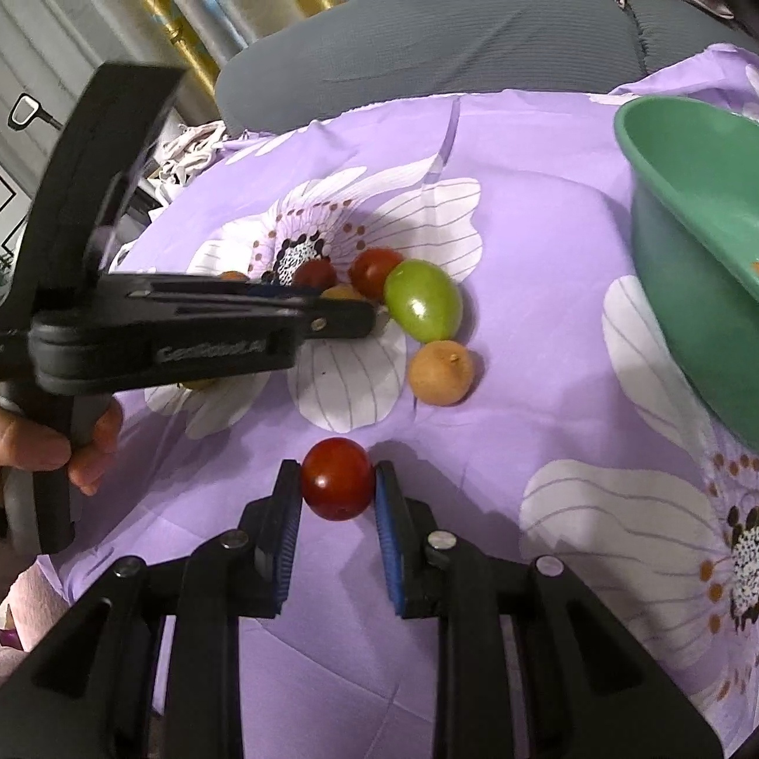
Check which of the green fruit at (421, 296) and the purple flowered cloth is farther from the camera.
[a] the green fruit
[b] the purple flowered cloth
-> [a]
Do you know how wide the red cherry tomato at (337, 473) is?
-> 24 mm.
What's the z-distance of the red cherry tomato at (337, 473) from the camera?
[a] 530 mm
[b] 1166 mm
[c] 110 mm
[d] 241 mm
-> [c]
